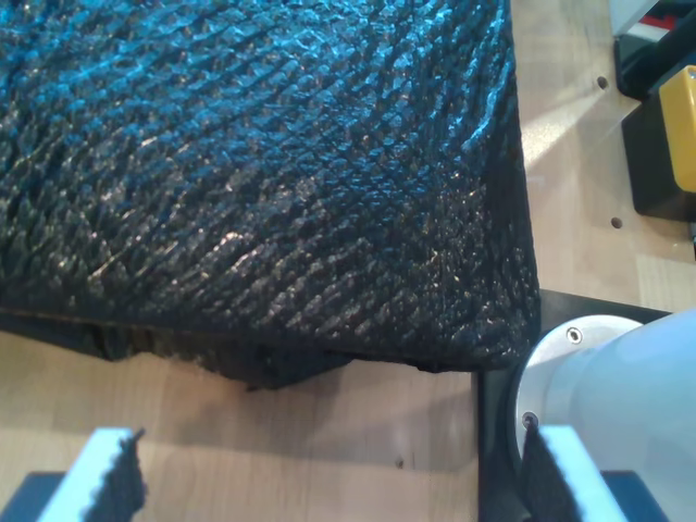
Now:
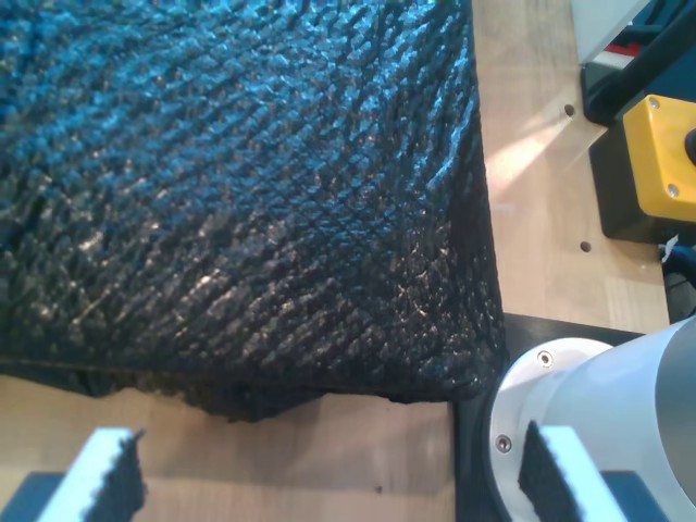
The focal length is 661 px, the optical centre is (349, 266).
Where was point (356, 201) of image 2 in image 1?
[388, 160]
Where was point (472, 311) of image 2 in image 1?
[507, 278]
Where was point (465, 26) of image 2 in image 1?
out of view
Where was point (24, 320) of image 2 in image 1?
[42, 270]
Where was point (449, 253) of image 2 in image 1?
[484, 217]
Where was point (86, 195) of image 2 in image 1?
[109, 144]
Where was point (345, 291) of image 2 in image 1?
[375, 253]
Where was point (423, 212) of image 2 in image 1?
[457, 174]
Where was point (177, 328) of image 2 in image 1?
[201, 285]
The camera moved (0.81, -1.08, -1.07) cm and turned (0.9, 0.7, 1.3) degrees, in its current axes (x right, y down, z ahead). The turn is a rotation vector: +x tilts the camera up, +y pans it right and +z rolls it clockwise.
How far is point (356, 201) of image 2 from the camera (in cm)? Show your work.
Same point in image 1: (388, 160)
Lens distortion: small
With the camera's turn undone = (388, 160) rotated by (-0.9, -0.7, -1.3) degrees = (378, 170)
Parallax in y = 170 - 201 = -31 px
Pixels from centre = 170 - 266 = -96 px
Depth = (focal length · move down - pixels from centre · move ahead) / parallax = (661 · (-1.08) - (-96) · (-1.07)) / (-31) = (-713.88 - 102.72) / (-31) = -816.6 / (-31) = 26.3 cm
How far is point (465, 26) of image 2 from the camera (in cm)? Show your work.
Same point in image 1: out of view, so can't triangulate
Depth by eye ≈ 33.4 cm
